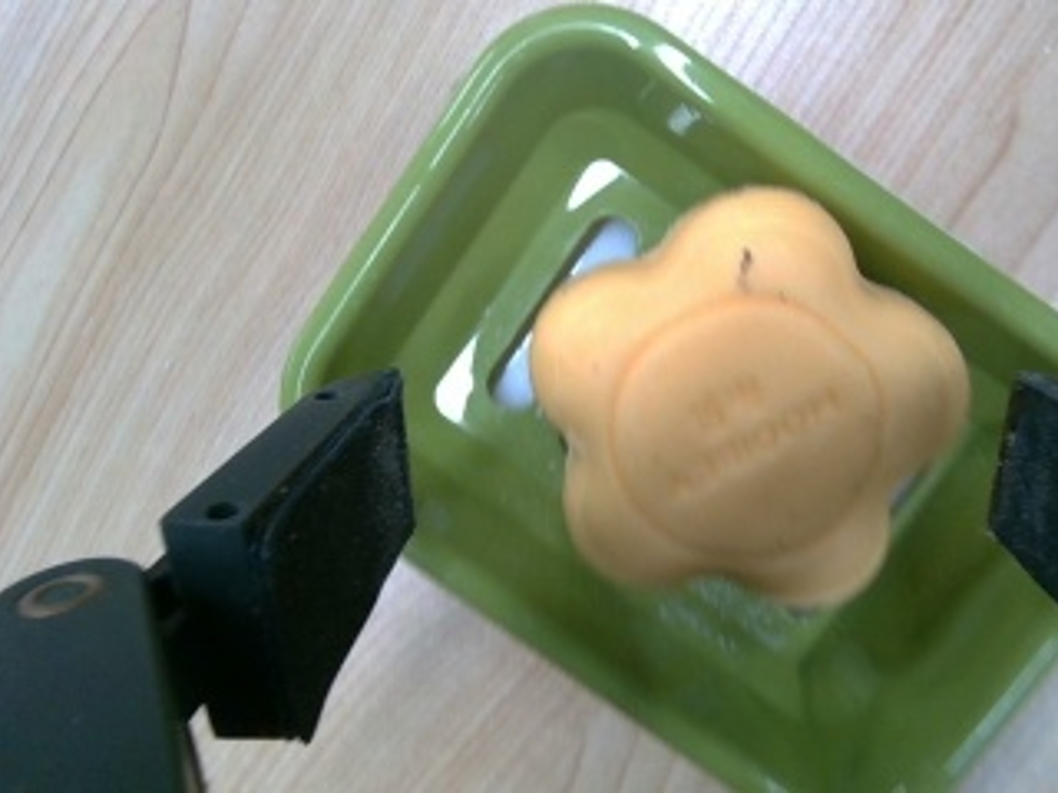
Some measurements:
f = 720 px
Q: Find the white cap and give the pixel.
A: The camera can't see the white cap from here.
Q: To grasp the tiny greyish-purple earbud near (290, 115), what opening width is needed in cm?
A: I can't tell, because I don't see any tiny greyish-purple earbud.
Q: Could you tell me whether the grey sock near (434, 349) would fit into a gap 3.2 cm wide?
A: There isn't a grey sock in this view.
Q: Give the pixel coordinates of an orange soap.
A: (752, 394)
